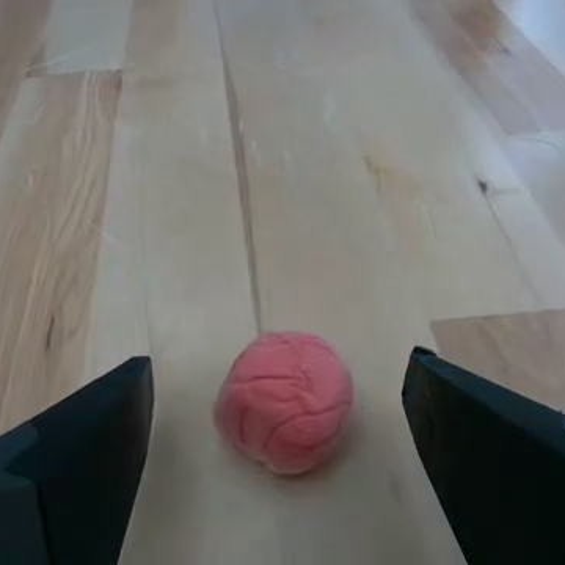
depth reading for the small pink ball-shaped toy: 9.8 centimeters.
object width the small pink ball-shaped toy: 2.5 centimeters.
